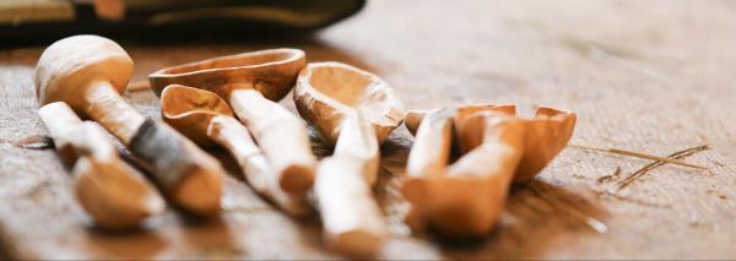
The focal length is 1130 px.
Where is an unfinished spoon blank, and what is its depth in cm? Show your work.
Location: (356, 148)
Endpoints: (339, 63), (356, 254)
Apparent size = √((356 - 339)² + (254 - 63)²) = 192 px
Real size ≈ 10.5 cm
Depth = focal length · real size / apparent size = 1130 · 10.5 / 192 = 61.8 cm
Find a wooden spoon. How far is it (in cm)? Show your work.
Location: (104, 104)
Endpoints: (50, 45), (217, 205)
Apparent size = √((217 - 50)² + (205 - 45)²) = 231 px
Real size ≈ 13.1 cm
Depth = focal length · real size / apparent size = 1130 · 13.1 / 231 = 64.1 cm
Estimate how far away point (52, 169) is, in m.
0.625
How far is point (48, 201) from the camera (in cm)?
58.9
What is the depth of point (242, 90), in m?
0.676
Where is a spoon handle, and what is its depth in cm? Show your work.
Location: (160, 151)
Endpoints: (85, 88), (218, 202)
Apparent size = √((218 - 85)² + (202 - 88)²) = 175 px
Real size ≈ 8.8 cm
Depth = focal length · real size / apparent size = 1130 · 8.8 / 175 = 56.8 cm
